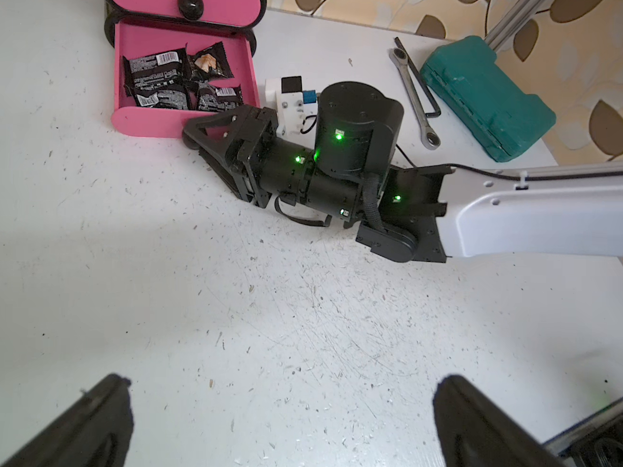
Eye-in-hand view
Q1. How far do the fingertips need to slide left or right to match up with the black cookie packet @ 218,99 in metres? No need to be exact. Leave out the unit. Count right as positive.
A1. -0.09

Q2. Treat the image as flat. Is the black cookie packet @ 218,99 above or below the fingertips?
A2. above

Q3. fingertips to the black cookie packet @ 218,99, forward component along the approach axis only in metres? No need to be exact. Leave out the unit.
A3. 0.37

